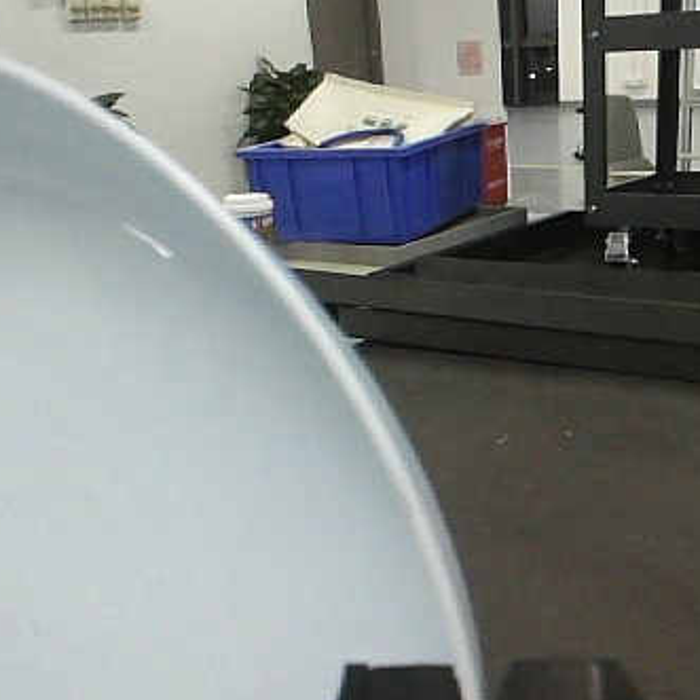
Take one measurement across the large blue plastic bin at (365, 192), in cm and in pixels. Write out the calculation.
True span ≈ 16.1 cm
Opposite edges: (361, 148), (370, 241)
Span in the image = √((370 - 361)² + (241 - 148)²) = 93 px
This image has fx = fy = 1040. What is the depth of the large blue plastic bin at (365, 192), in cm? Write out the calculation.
Depth = focal length × true span / span in the image = 1040 × 16.1 / 93 = 180.0 cm
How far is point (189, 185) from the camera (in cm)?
13.5
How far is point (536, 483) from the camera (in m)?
0.862
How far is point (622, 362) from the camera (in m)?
1.089
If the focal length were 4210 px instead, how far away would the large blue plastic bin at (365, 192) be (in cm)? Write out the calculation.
Depth = focal length × true span / span in the image = 4210 × 16.1 / 93 = 728.8 cm
